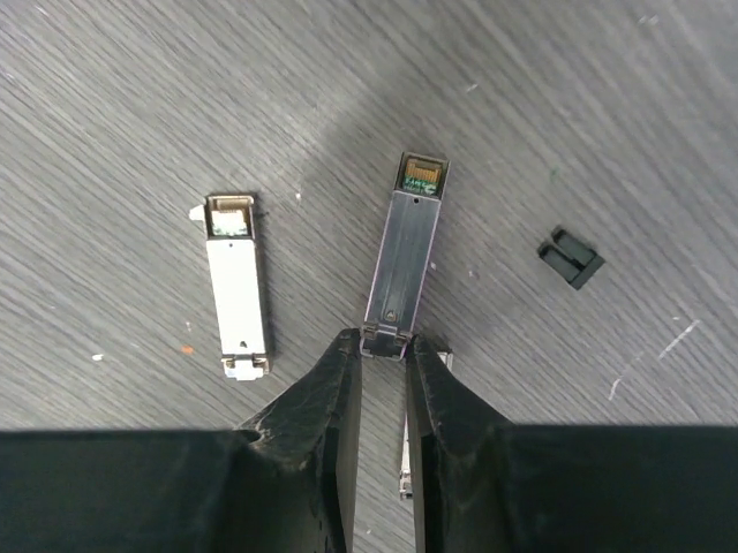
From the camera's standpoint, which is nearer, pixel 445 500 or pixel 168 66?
pixel 445 500

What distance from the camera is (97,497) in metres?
0.032

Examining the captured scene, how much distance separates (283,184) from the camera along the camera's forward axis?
143 millimetres

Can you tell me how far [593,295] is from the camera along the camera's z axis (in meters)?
0.153

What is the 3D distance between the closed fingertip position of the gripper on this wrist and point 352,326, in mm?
14

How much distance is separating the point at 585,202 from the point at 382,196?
0.194 feet

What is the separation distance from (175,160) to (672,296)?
0.155 m

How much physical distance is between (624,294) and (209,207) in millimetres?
128

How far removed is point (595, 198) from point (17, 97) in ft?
0.528

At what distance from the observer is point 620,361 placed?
0.529 ft

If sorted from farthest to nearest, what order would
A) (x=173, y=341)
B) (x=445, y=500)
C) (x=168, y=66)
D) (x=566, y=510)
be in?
(x=173, y=341) → (x=168, y=66) → (x=445, y=500) → (x=566, y=510)

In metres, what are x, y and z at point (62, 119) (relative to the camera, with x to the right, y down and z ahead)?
(-0.082, -0.043, 0.138)

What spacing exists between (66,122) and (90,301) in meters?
0.053

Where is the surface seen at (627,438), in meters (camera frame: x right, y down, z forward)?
(0.017, 0.011, 0.032)

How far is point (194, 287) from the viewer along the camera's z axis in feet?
0.510

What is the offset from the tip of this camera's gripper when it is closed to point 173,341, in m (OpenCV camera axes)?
(-0.067, 0.001, 0.014)

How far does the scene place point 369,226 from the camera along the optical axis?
14.7cm

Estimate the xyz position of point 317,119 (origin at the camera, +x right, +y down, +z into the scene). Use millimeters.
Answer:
(-14, -43, 136)

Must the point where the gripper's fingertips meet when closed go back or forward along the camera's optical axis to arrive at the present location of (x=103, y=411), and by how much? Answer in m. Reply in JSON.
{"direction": "forward", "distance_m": 0.025}

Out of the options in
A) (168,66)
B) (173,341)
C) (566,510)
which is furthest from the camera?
(173,341)

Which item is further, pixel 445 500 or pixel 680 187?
pixel 680 187

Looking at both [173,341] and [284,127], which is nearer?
[284,127]

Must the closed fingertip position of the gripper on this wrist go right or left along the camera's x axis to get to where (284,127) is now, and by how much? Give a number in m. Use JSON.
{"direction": "left", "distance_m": 0.028}

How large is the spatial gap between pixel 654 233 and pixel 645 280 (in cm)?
1.5

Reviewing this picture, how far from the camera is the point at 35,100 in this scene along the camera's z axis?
0.448 ft

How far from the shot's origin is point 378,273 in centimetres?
14.2

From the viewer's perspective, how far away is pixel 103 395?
0.171m
